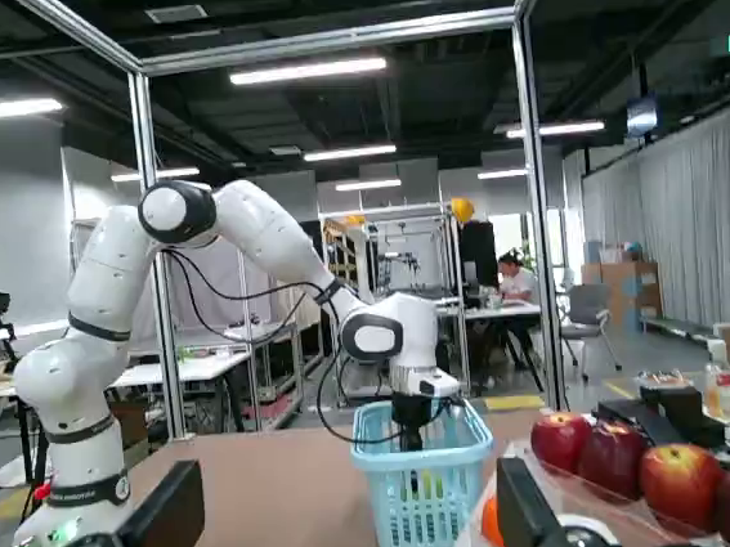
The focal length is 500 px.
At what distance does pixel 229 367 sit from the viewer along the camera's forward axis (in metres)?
2.83

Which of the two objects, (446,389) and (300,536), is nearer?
(446,389)

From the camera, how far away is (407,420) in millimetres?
842

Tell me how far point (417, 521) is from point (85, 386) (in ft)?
1.88

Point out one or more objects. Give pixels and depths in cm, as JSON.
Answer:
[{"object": "basket", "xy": [422, 478], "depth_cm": 74.2}]

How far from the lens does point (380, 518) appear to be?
2.471ft

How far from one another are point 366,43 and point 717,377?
1.34 meters

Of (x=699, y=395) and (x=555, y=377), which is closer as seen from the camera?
(x=699, y=395)

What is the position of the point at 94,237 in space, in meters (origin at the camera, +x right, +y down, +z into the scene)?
(-0.442, -0.059, 0.828)

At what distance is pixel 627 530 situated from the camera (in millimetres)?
502

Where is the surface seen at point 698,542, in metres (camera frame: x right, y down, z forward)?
(0.300, 0.242, 0.429)

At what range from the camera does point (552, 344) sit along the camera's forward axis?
1387 mm

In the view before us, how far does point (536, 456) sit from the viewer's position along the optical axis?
630mm

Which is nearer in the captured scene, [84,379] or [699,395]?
[84,379]

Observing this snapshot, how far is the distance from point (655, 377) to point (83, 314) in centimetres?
127.8

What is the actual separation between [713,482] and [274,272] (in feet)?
2.09

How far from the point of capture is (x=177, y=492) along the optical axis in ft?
0.41

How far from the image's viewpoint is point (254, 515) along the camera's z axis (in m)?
0.97
